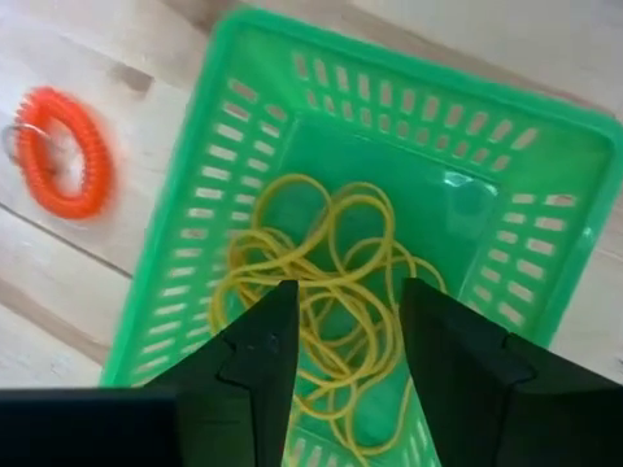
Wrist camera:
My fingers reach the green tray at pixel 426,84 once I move 0.7 inches to the right, 2.1 inches up and 0.9 inches forward.
